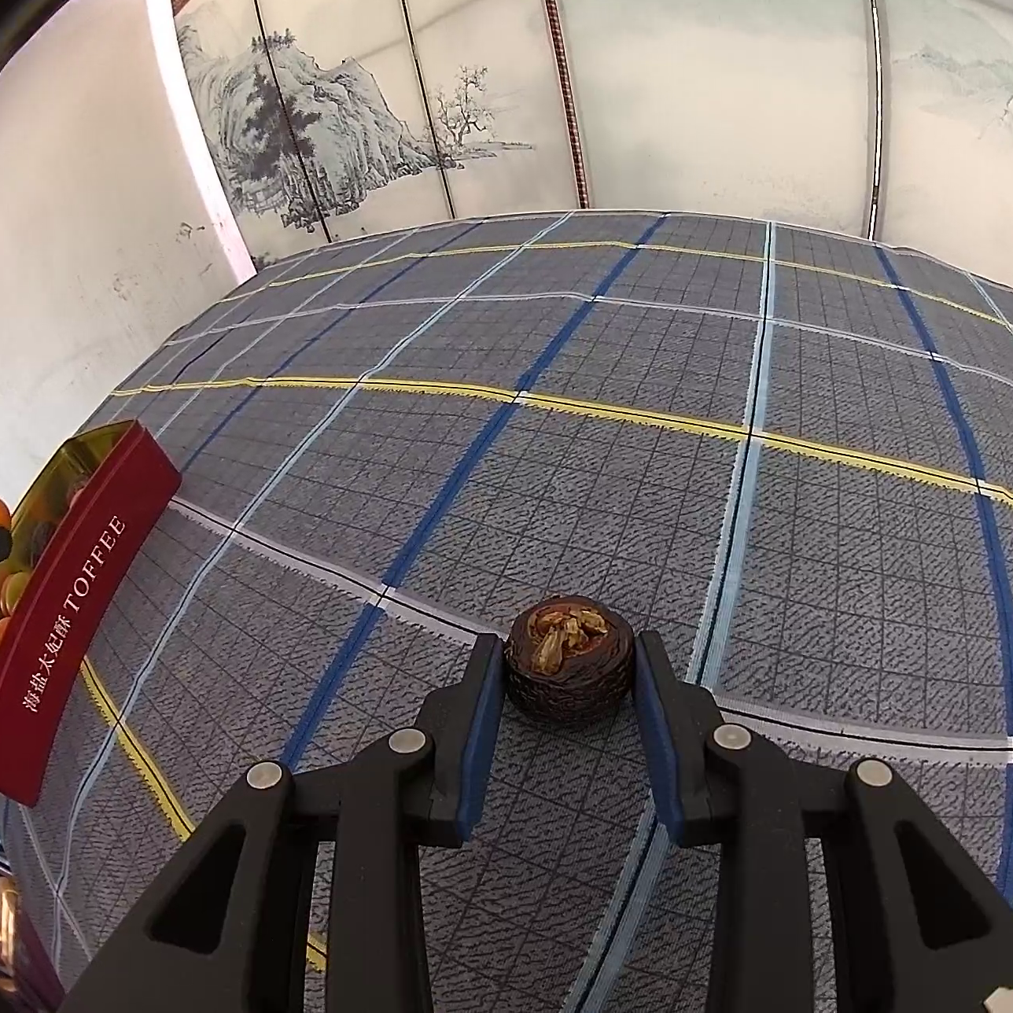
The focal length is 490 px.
From the image, the width of the dark brown wrinkled fruit at <568, 652> is estimated at 3.1 centimeters.
The dark brown wrinkled fruit at <568, 652> is at a depth of 11.2 centimeters.
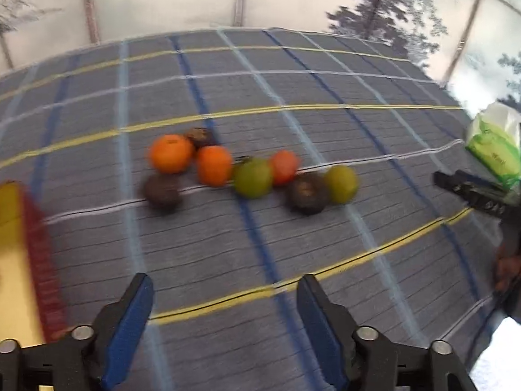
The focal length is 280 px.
From the image, the width of the dark wrinkled fruit at <306, 194> is estimated at 3.9 centimeters.
The yellow-green fruit at <340, 178> is at a depth of 24.1 centimeters.
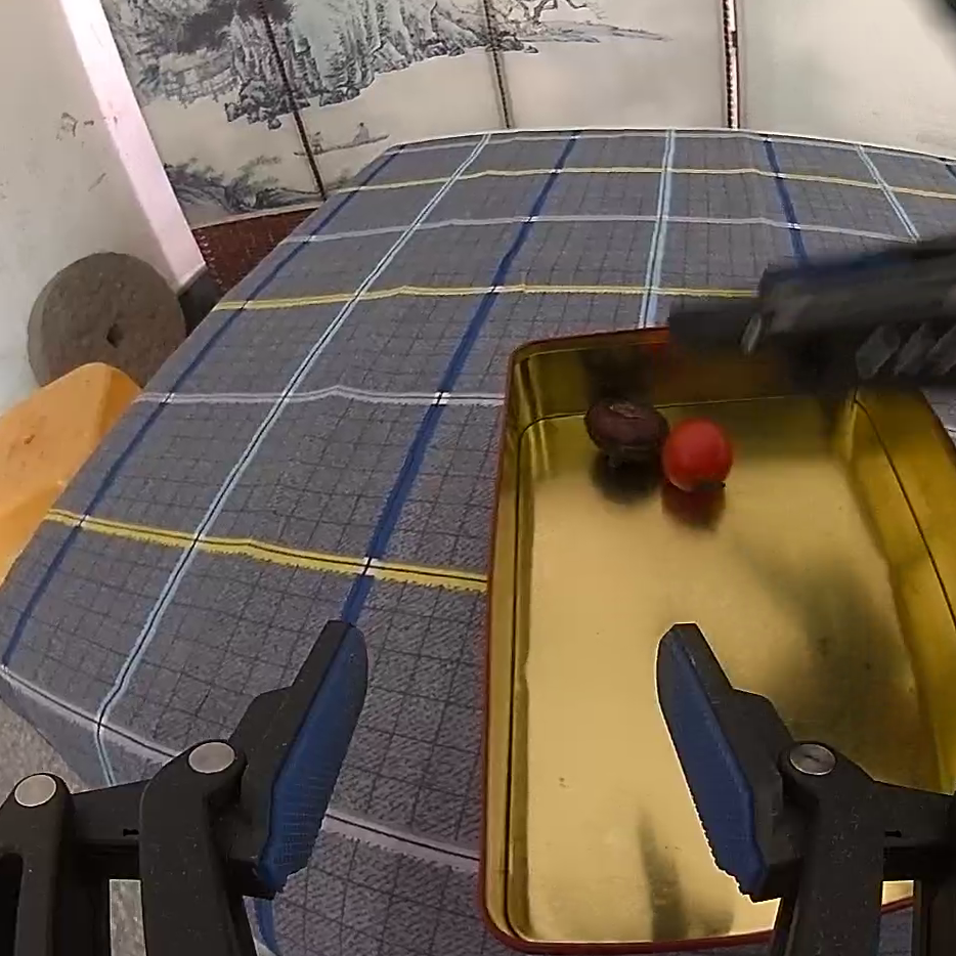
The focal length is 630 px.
From the image, the width of the dark fruit at <627, 430> is estimated at 3.5 centimeters.
The dark fruit at <627, 430> is at a depth of 26.6 centimeters.
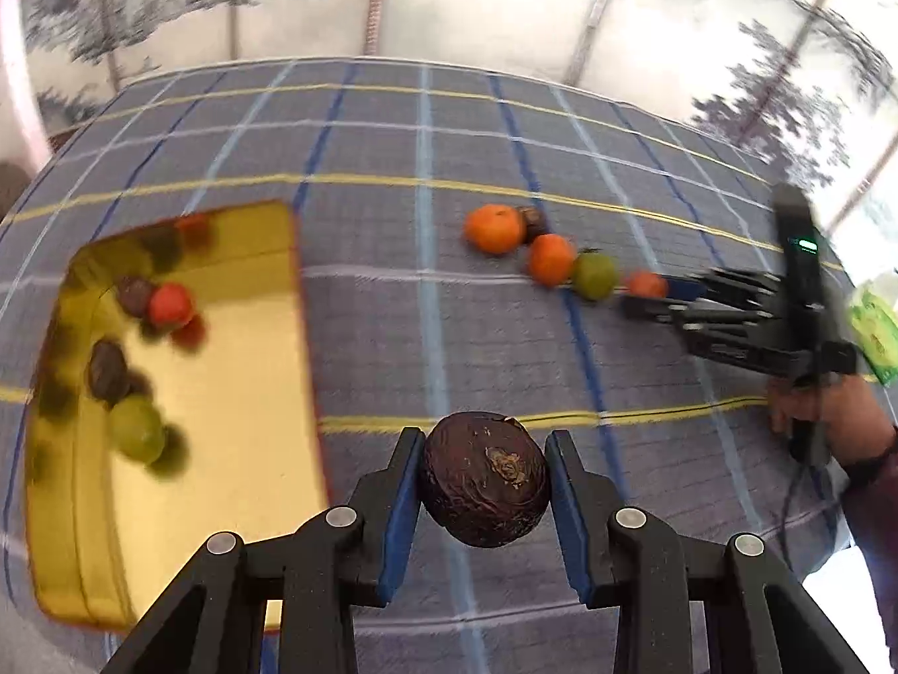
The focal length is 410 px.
From the image, the width of the small orange at <553, 254> is estimated at 3.2 centimeters.
The green fruit at <593, 278> is at a depth of 28.3 centimeters.
